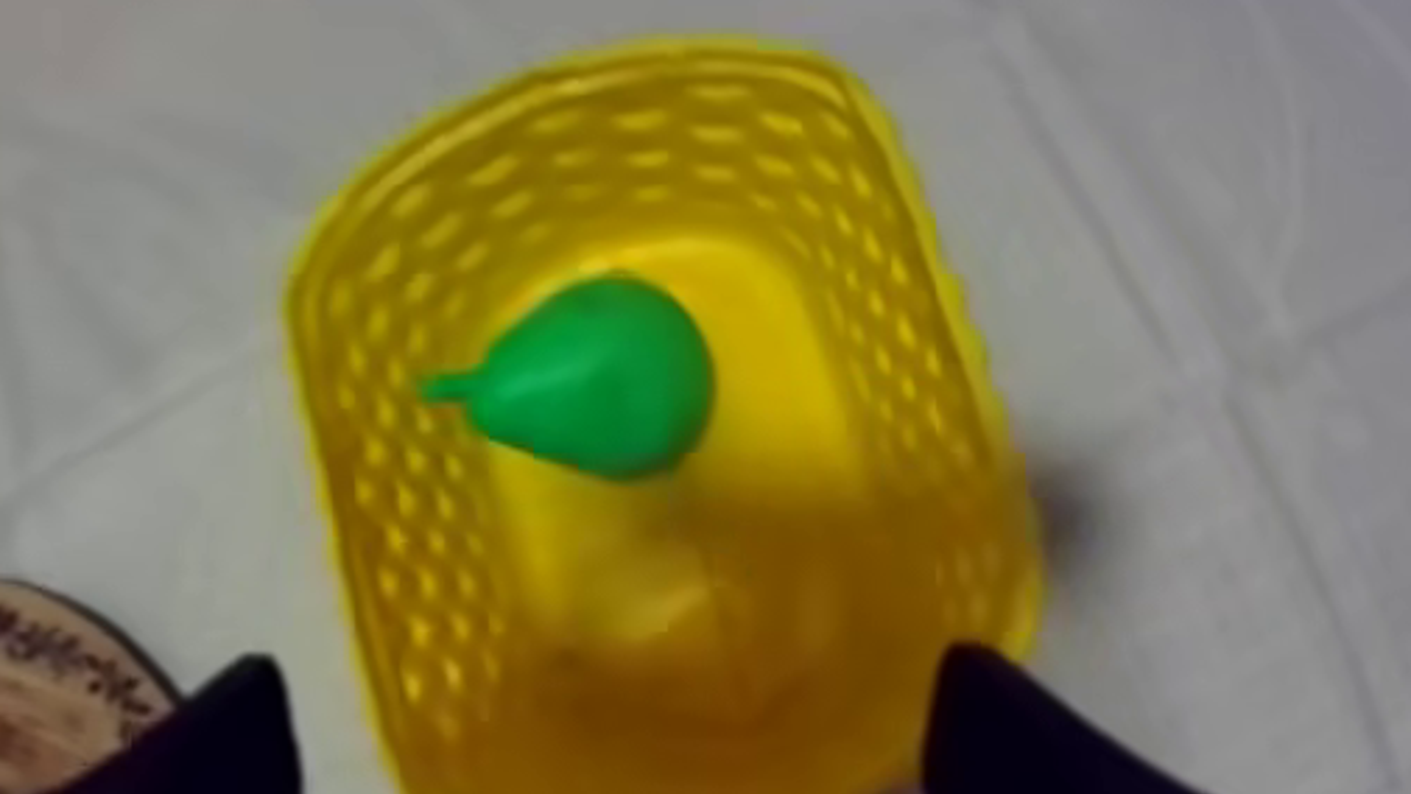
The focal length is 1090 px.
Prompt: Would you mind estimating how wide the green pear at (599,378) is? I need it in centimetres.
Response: 7.5 centimetres

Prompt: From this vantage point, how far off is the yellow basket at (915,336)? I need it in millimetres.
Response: 313 millimetres

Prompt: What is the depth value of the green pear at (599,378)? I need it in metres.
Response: 0.344 metres

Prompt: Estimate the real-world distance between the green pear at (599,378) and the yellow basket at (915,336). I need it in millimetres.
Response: 100 millimetres

